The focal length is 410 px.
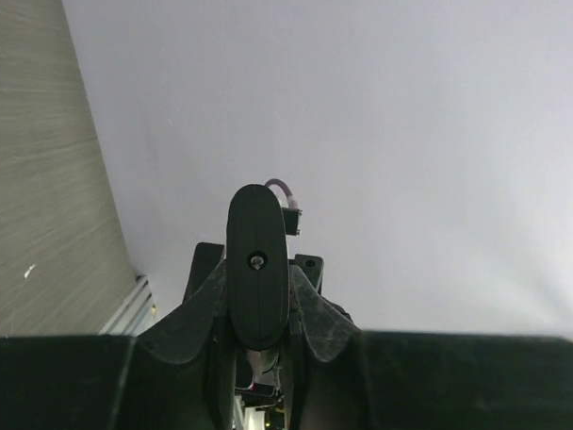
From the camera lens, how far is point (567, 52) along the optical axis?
749mm

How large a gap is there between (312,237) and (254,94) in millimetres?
301

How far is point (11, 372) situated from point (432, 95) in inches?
32.33

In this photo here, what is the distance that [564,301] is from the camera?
88.4 centimetres

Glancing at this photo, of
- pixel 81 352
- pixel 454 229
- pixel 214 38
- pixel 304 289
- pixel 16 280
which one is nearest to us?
pixel 81 352

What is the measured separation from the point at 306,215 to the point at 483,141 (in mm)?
363

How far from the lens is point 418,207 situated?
0.822m

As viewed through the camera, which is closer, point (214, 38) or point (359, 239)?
point (214, 38)

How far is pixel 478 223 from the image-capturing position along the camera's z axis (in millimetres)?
834

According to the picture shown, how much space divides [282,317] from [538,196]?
884 millimetres

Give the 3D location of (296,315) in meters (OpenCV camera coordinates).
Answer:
(0.002, 0.023, 0.093)

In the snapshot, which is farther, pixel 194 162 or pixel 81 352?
pixel 194 162

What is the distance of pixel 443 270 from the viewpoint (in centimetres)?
86.0

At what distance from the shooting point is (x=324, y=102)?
0.762 meters

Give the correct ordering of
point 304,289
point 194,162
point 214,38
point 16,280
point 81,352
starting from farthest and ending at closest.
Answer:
point 194,162, point 214,38, point 16,280, point 304,289, point 81,352

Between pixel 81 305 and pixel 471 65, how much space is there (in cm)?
77.9

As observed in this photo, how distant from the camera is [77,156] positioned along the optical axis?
656 millimetres

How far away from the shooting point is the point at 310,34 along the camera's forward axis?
730 millimetres

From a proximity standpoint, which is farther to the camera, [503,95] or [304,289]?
[503,95]

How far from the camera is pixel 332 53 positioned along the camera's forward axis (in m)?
0.740

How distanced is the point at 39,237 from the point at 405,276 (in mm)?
677

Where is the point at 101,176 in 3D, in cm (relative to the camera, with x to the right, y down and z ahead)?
(-34.1, -7.0, 73.0)

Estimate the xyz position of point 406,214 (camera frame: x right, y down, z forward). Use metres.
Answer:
(0.239, -0.001, 0.825)
